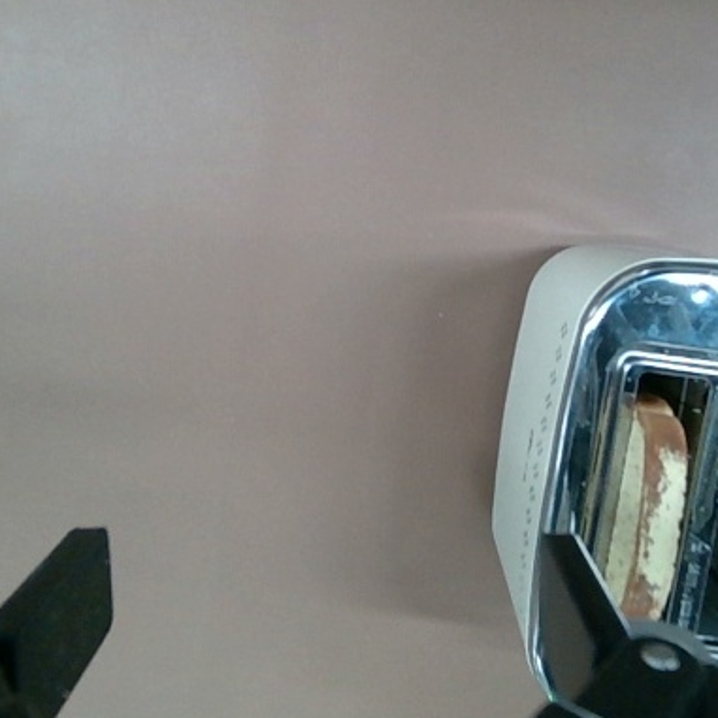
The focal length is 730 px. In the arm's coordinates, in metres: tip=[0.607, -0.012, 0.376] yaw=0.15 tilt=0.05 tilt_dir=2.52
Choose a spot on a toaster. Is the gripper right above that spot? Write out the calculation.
Toaster: at (690, 394)
Going straight down, the gripper lands at: (380, 324)
Gap right in the image ≈ 0.162 m
Gap up in the image ≈ -0.014 m
Image right, in the arm's axes = (cos(yaw), sin(yaw)) = (cos(0.15), sin(0.15)) = (0.989, 0.149)
Image up, in the arm's axes = (-sin(yaw), cos(yaw)) = (-0.149, 0.989)
Move = gap right × image right + gap up × image up = 0.162 × (0.989, 0.149) + (-0.014) × (-0.149, 0.989) = (0.162, 0.010) m
Goal = tip + move = (0.607, -0.012) + (0.162, 0.010) = (0.769, -0.002) m
Distance to move = √(0.162² + 0.010²) = 0.162 m
Lined up (within 0.02 m)? 0.162 ≥ 0.02, so no
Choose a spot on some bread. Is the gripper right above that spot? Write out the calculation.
Bread: at (649, 470)
Going straight down, the gripper lands at: (380, 324)
Gap right in the image ≈ 0.130 m
Gap up in the image ≈ -0.042 m
Image right, in the arm's axes = (cos(yaw), sin(yaw)) = (cos(0.15), sin(0.15)) = (0.989, 0.149)
Image up, in the arm's axes = (-sin(yaw), cos(yaw)) = (-0.149, 0.989)
Move = gap right × image right + gap up × image up = 0.130 × (0.989, 0.149) + (-0.042) × (-0.149, 0.989) = (0.135, -0.022) m
Goal = tip + move = (0.607, -0.012) + (0.135, -0.022) = (0.742, -0.034) m
Distance to move = √(0.135² + (-0.022)²) = 0.137 m
Lined up (within 0.02 m)? 0.137 ≥ 0.02, so no
